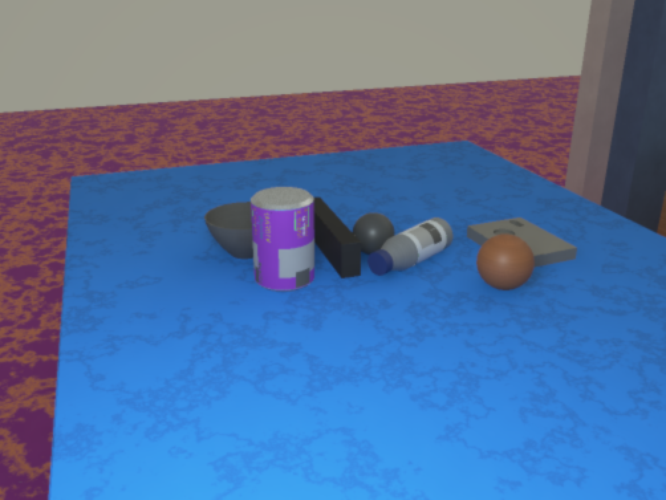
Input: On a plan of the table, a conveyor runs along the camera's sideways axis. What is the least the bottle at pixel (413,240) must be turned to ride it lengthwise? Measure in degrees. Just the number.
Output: 48
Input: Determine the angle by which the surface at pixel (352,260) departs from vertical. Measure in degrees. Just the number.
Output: 0
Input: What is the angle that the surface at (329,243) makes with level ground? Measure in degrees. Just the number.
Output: 89
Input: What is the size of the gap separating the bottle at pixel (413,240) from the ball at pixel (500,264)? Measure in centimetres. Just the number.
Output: 6.8
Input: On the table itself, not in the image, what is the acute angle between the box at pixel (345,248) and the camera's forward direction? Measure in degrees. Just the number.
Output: 18
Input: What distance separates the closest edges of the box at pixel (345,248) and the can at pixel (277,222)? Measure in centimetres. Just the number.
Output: 3.0
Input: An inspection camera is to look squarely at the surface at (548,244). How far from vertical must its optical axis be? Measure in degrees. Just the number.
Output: 0
